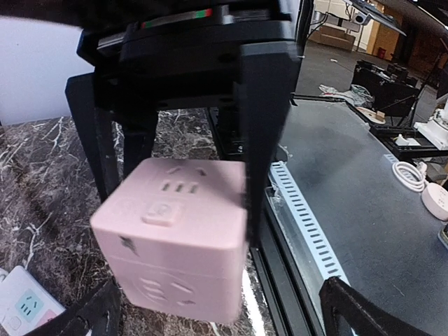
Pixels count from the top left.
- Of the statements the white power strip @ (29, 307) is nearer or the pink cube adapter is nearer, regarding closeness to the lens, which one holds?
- The pink cube adapter is nearer.
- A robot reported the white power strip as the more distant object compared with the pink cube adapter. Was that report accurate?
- Yes.
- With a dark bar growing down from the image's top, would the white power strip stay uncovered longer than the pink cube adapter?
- Yes.
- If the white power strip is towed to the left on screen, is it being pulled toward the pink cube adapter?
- No.
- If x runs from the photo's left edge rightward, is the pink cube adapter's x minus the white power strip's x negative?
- No.
